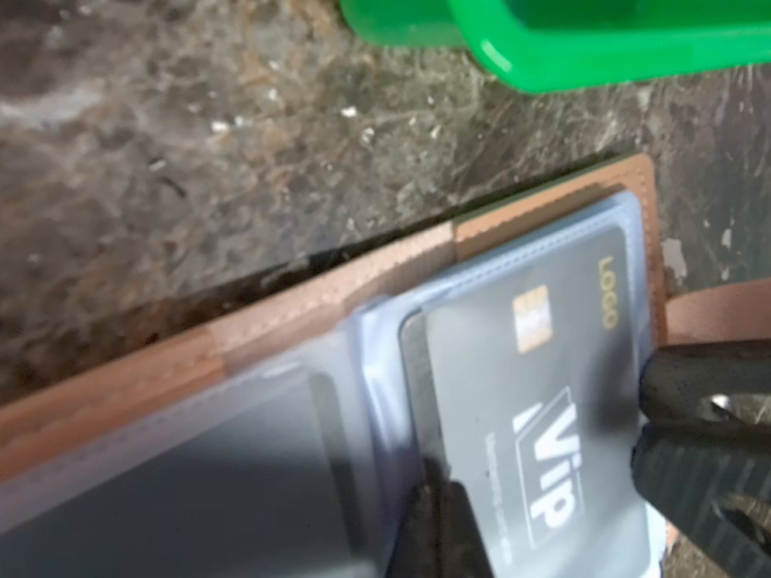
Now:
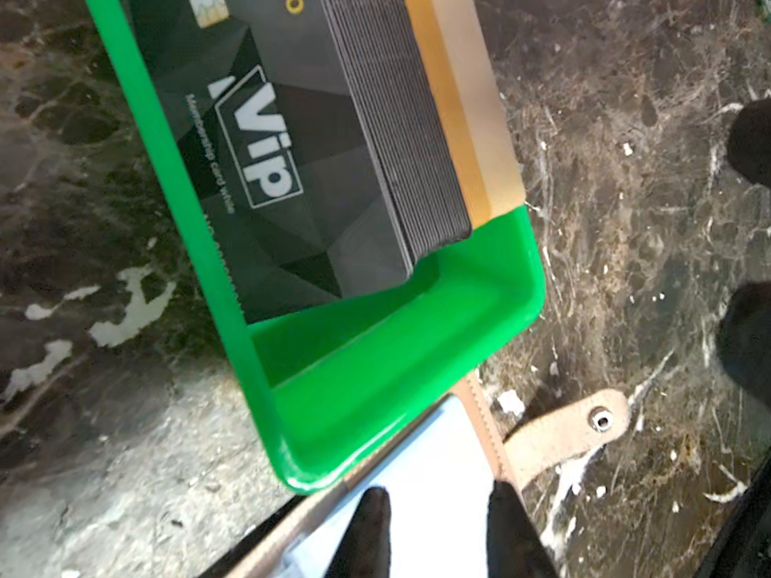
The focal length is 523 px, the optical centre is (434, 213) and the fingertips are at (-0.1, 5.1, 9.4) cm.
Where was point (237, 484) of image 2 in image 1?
[293, 172]
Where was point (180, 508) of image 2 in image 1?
[187, 164]
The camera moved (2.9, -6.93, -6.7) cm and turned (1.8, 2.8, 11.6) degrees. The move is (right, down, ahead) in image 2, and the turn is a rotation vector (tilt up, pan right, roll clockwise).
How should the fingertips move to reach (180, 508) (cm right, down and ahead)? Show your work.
Same point in image 1: (187, 164)
Lens distortion: small
Without the rotation = (187, 164) rotated by (-1.8, -2.8, -11.6) degrees = (152, 234)
Shift in y = 234 - 508 = -274 px
Pixels from centre = 234 - 213 = 21 px
Depth = (focal length * move down - pixels from centre * move ahead) / shift = (523 * (-6.93) - 21 * (-6.7)) / (-274) = (-3624.39 - (-140.7)) / (-274) = -3483.69 / (-274) = 12.7 cm
Right of the camera ~ -6.2 cm
Down from the camera ~ 6.7 cm
Offset = (right, down, depth) - fingertips = (-6.2, 6.7, 12.7) - (-0.1, 5.1, 9.4) = (-6.1, 1.6, 3.3) cm
Would closing now pinch that exact spot? no
